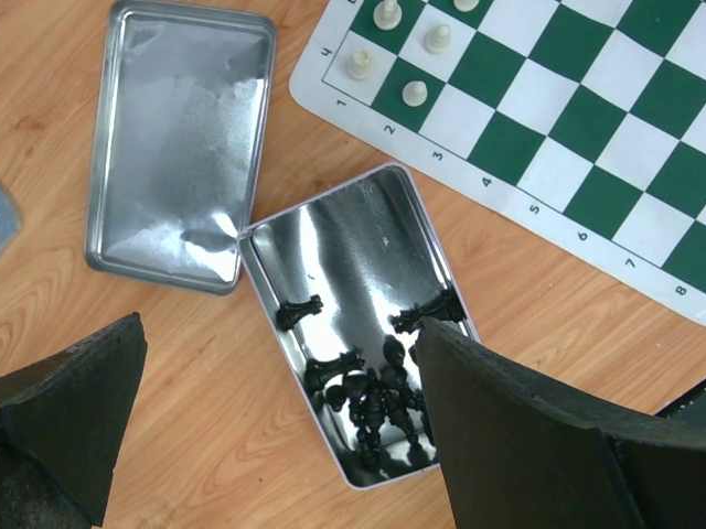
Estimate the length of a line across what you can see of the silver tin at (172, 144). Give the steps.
True span ~ 12.2 cm
Edges: (95, 134), (260, 157)
Apparent span = sqrt((260 - 95)**2 + (157 - 134)**2) = 167 px
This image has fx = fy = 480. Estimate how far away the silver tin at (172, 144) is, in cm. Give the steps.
Distance from the camera = focal length * true span / apparent span = 480 * 12.2 / 167 = 35.1 cm
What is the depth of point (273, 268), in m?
0.347
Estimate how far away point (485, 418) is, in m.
0.099
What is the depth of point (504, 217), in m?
0.324
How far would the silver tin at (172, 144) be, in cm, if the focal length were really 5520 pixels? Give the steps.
Distance from the camera = focal length * true span / apparent span = 5520 * 12.2 / 167 = 403.3 cm
